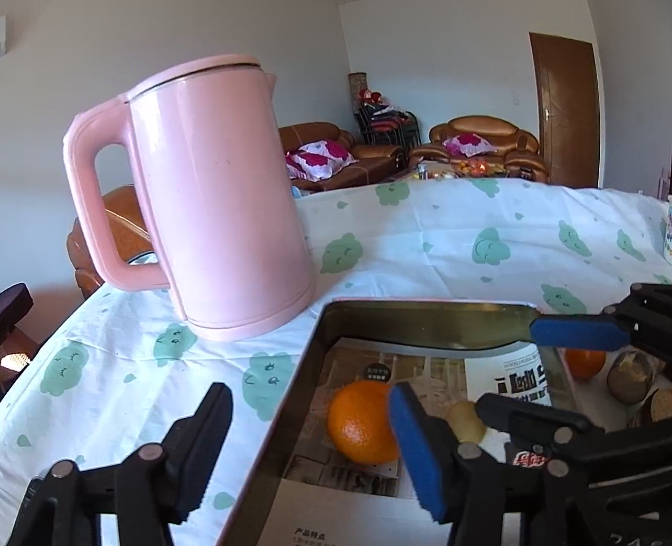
Camera-to-spot at pixel [312, 169] range in metres? Leave out the unit.
2.51

Need to know the nearer one: the spot at pixel [366, 123] or the spot at pixel [239, 52].
spot at pixel [239, 52]

depth of the spot at pixel [314, 167]
(Unit: metres) Leave out the unit.
2.54

What's the distance from my viewpoint to the spot at pixel [497, 371] in metres? Leave out the unit.
0.19

Kindly provide the distance between the spot at pixel [312, 169] and the spot at pixel [366, 123]. (Unit: metres) Leave out the unit.
1.82

Is the spot at pixel [337, 76] more remote from the camera than the spot at pixel [70, 409]?
yes

